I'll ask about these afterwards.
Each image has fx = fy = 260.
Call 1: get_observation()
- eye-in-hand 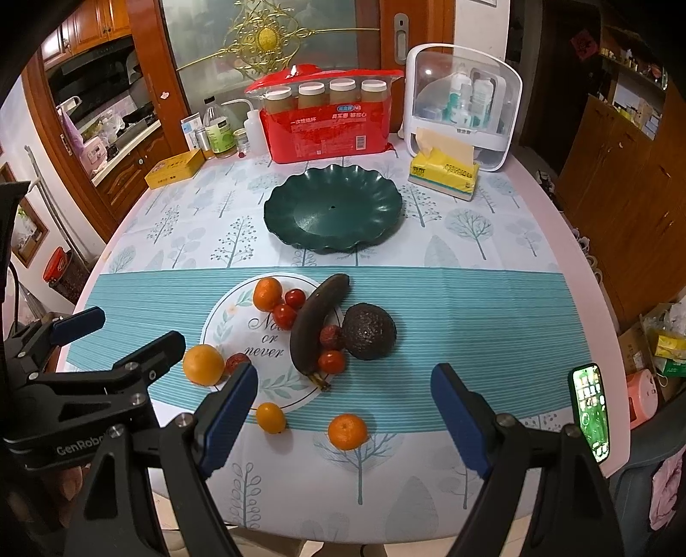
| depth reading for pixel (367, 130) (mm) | 502 |
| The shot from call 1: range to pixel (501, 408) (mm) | 254 |
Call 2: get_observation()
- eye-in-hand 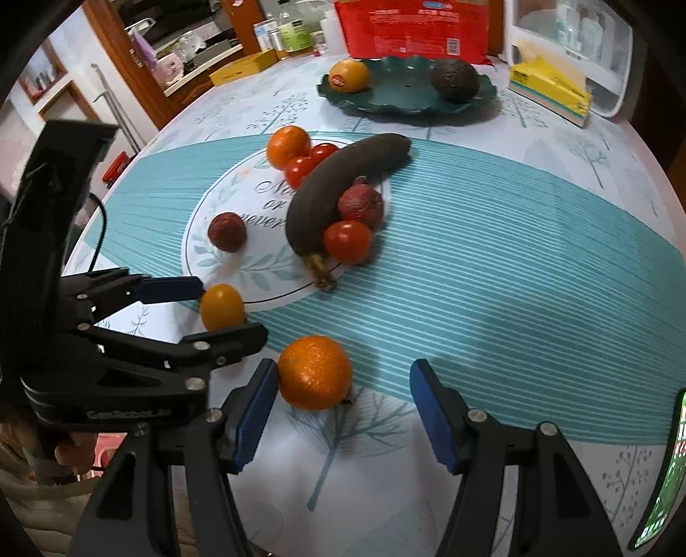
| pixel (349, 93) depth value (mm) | 278 |
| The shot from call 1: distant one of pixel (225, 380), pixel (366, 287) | pixel (366, 287) |
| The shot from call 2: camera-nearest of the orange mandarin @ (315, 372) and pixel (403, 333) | orange mandarin @ (315, 372) |
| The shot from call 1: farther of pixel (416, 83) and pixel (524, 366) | pixel (416, 83) |
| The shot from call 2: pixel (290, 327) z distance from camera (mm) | 164 |
